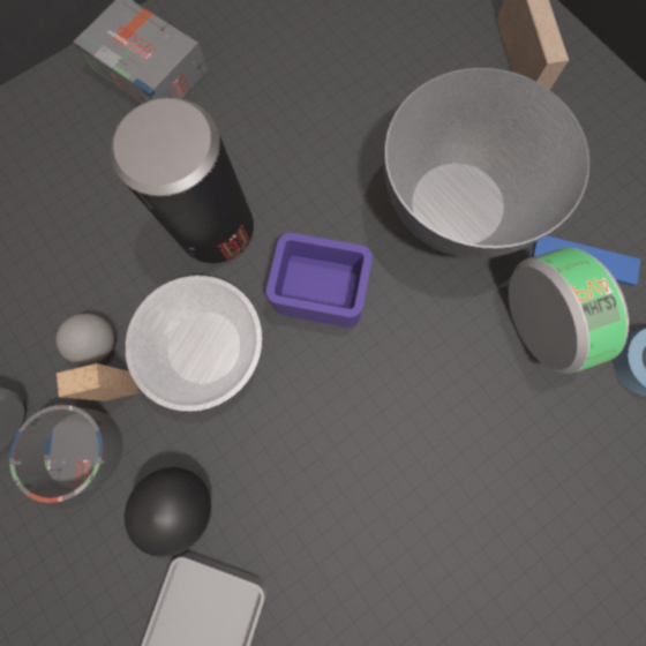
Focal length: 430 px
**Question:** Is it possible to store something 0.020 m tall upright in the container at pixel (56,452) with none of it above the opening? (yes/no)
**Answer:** Yes

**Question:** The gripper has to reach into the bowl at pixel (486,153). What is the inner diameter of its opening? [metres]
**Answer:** 0.137 m

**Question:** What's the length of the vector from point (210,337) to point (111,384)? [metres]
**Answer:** 0.079 m

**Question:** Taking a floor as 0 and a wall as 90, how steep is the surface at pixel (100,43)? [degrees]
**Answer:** 0 deg

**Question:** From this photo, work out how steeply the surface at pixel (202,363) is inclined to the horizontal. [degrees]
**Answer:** 0 deg

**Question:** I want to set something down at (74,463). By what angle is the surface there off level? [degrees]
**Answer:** 0 deg

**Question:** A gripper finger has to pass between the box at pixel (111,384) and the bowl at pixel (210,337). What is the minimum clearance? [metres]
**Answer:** 0.009 m

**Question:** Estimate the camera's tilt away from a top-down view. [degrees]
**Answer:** 13 deg

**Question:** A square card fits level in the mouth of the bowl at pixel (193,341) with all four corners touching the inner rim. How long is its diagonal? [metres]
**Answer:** 0.094 m

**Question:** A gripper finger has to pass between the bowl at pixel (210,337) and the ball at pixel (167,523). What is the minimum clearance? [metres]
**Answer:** 0.039 m

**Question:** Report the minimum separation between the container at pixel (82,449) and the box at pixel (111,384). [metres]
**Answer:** 0.007 m

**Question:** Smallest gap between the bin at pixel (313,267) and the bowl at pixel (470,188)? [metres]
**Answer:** 0.032 m

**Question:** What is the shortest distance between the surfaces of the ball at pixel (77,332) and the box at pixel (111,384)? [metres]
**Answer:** 0.012 m

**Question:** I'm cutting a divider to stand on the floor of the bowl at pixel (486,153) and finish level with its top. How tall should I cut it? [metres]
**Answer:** 0.072 m

